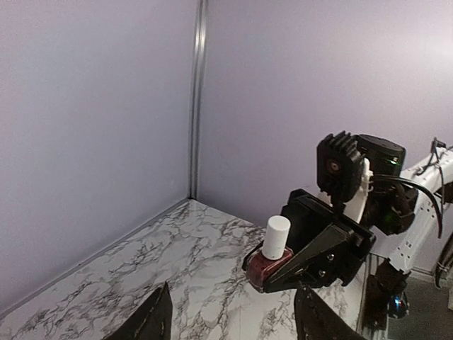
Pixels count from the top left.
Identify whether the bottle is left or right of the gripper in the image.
right

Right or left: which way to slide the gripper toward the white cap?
right

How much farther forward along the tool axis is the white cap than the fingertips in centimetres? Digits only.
6.5

